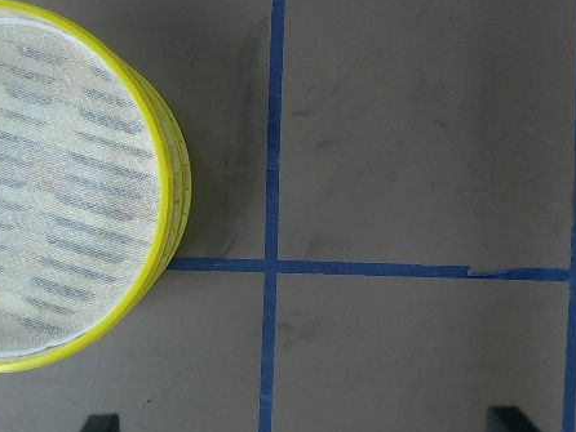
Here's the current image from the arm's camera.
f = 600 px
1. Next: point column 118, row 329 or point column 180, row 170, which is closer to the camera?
Point column 180, row 170
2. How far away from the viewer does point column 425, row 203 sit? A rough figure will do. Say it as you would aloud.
Forty-seven centimetres
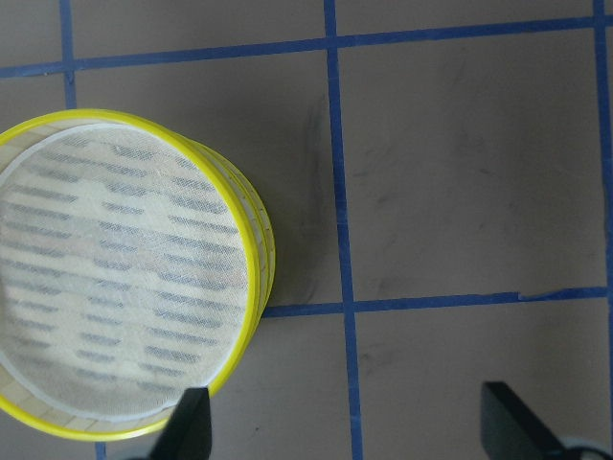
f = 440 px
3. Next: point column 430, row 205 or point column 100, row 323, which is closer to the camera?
Point column 100, row 323
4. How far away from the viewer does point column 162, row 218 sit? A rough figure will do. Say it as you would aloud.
Thirty-two centimetres
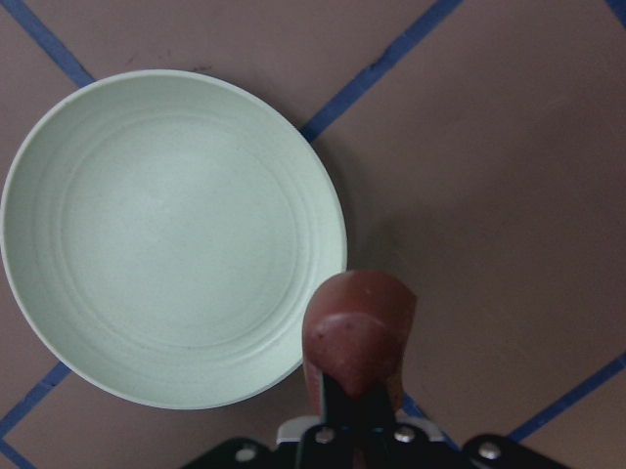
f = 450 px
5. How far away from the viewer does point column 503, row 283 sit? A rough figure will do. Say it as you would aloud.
Twenty-seven centimetres
